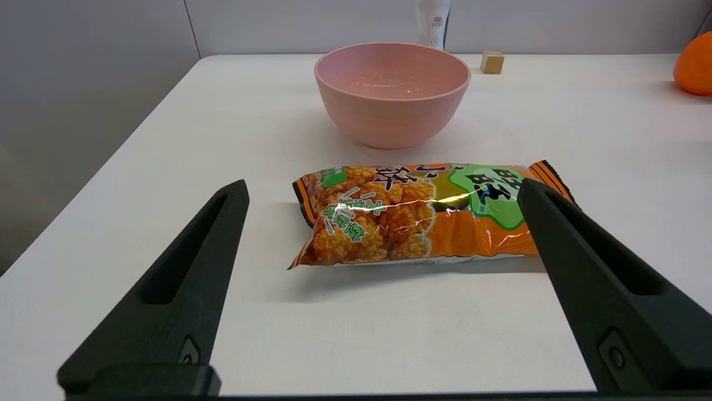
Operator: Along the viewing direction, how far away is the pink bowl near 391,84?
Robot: 16.3 inches
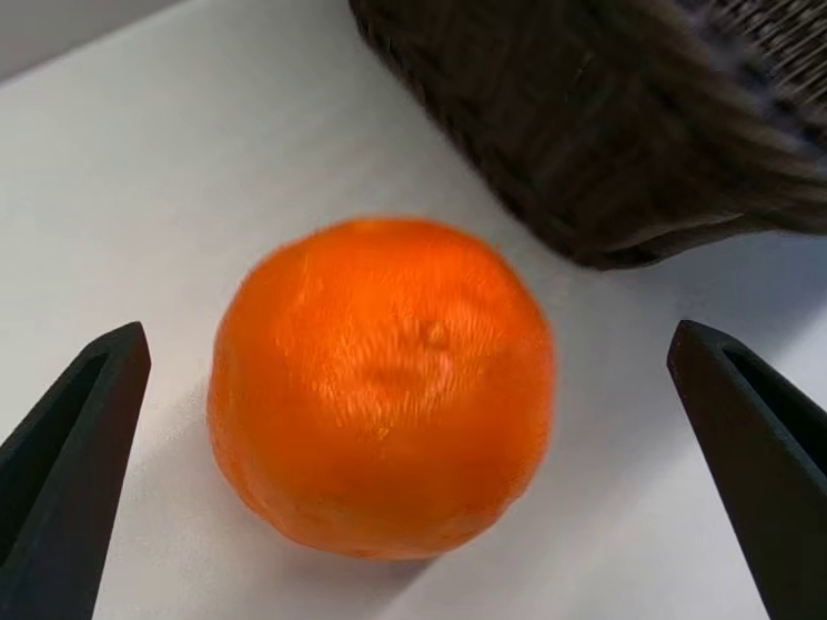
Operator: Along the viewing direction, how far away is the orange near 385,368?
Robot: 5.1 inches
